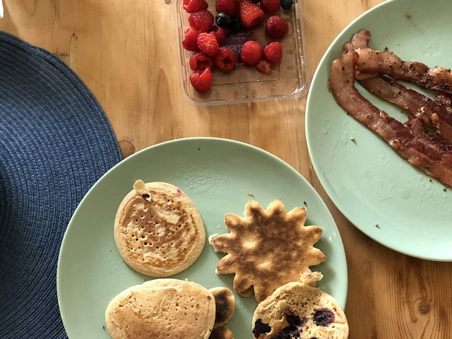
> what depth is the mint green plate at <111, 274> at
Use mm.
~785 millimetres
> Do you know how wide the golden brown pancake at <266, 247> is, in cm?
~10.0 centimetres
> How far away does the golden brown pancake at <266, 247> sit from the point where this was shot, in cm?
~78.4 centimetres
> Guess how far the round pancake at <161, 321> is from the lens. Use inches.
~30.1 inches
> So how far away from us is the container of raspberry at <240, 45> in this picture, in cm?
~82.8 centimetres
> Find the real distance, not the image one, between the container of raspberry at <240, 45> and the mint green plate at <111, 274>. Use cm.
~25.4 centimetres
